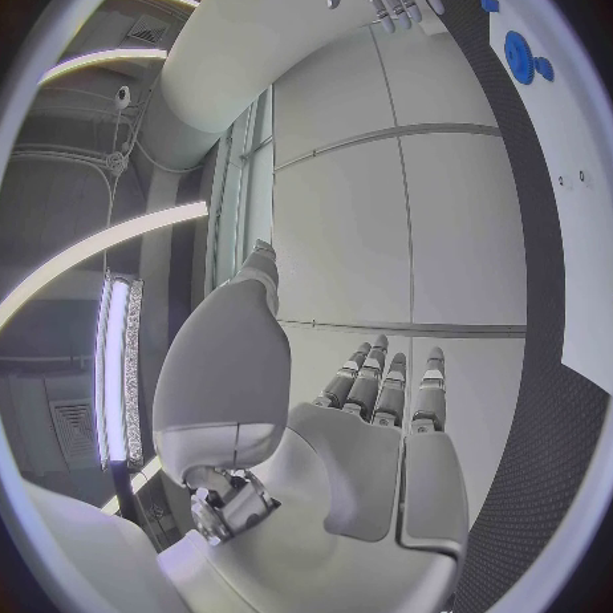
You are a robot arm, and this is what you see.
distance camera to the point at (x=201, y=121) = 3.5 ft
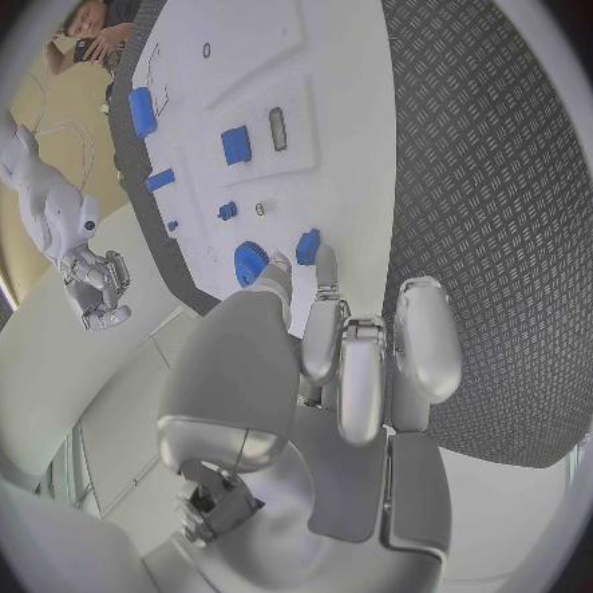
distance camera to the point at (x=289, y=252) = 0.6 ft
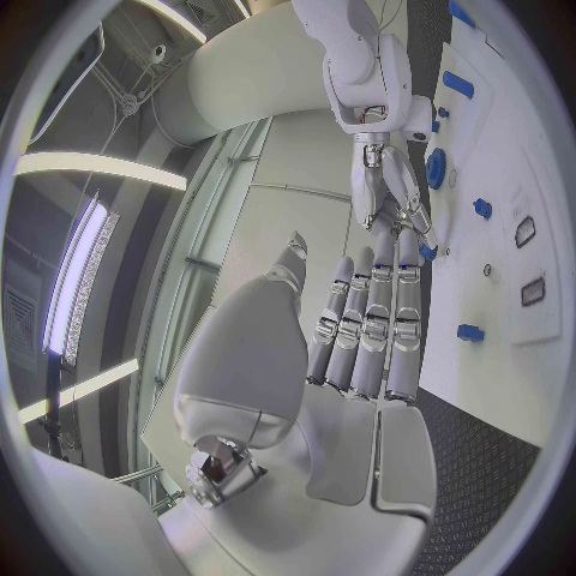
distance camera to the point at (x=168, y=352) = 5.5 ft
